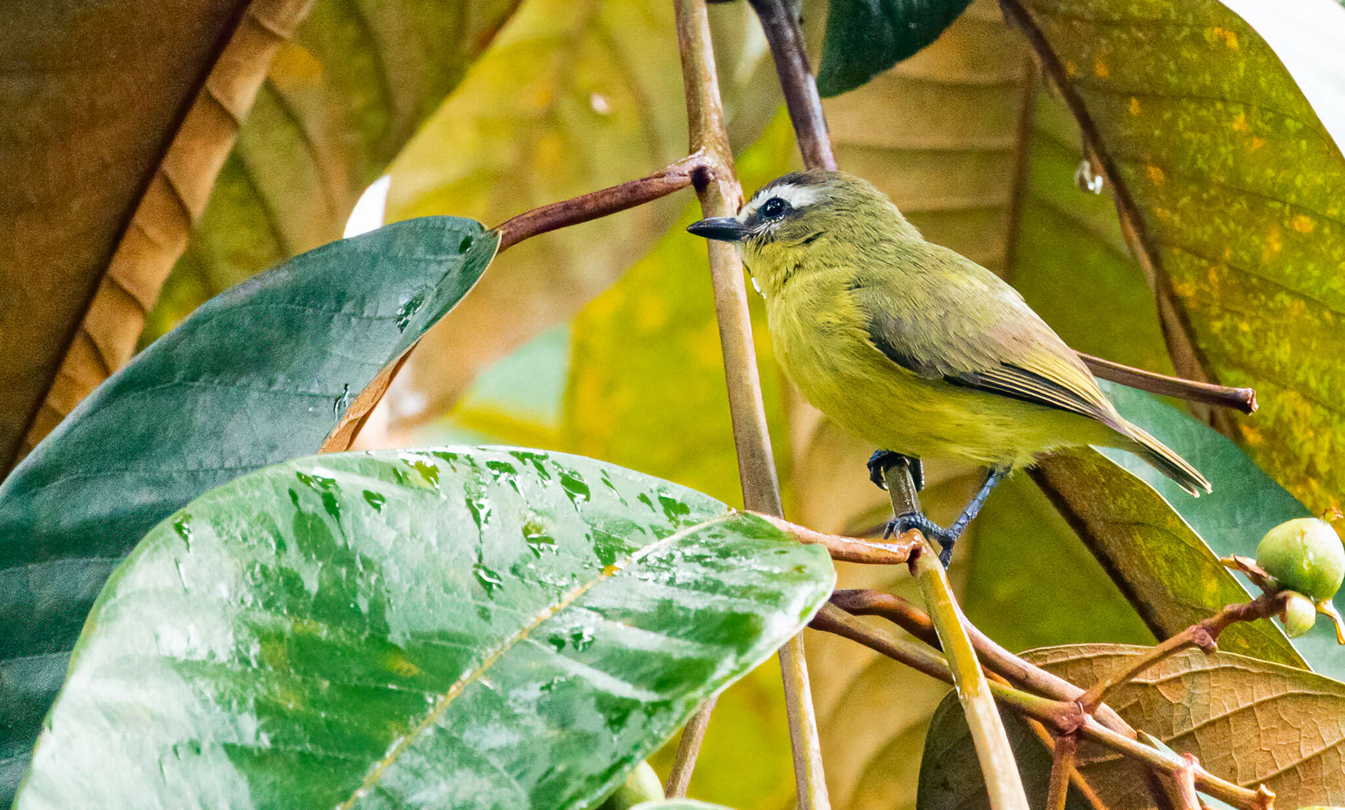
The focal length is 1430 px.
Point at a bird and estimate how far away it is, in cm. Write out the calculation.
Pixel: (917, 342)
Endpoints: (712, 218), (1196, 496)
Size in pixels = √((1196 - 712)² + (496 - 218)²) = 558 px
Physical size ≈ 10.8 cm
Depth = focal length · physical size / size in pixels = 1430 · 10.8 / 558 = 27.7 cm
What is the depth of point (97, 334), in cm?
24.8
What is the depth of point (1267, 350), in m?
0.265
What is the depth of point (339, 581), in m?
0.153
